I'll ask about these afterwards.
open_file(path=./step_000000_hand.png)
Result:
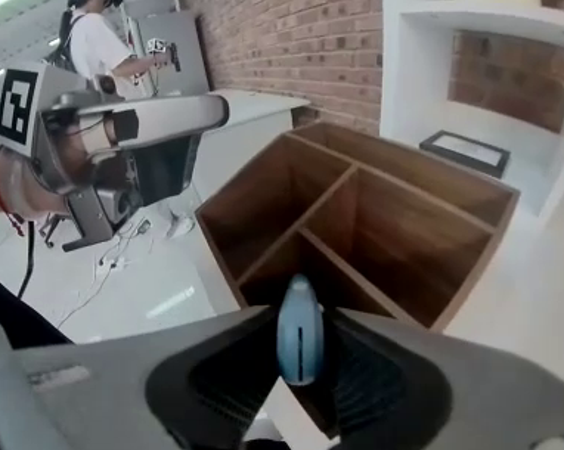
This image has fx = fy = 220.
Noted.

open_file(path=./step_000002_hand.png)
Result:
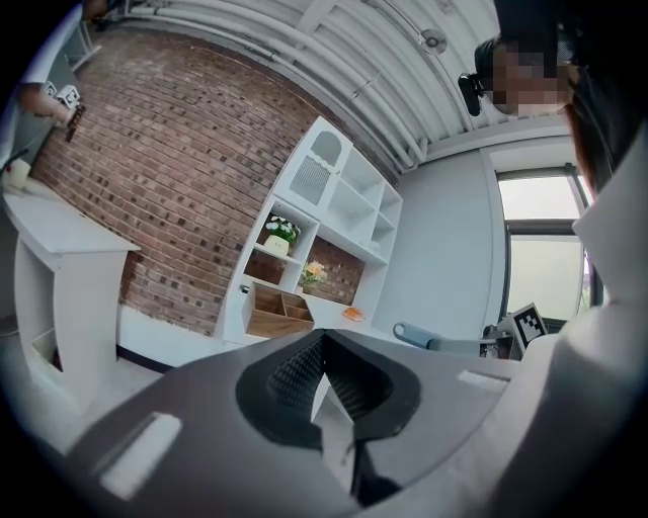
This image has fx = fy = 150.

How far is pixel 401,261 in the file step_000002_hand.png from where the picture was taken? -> 1.407 m.
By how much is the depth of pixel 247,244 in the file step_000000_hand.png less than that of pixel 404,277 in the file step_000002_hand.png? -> 1.082 m.
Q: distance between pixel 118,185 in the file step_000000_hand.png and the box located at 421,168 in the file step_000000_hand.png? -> 0.257 m.
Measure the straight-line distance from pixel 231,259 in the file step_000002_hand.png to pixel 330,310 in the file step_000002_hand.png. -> 0.807 m.
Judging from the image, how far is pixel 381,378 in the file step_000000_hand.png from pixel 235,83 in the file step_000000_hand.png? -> 1.849 m.
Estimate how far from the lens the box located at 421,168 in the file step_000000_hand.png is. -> 0.148 m.
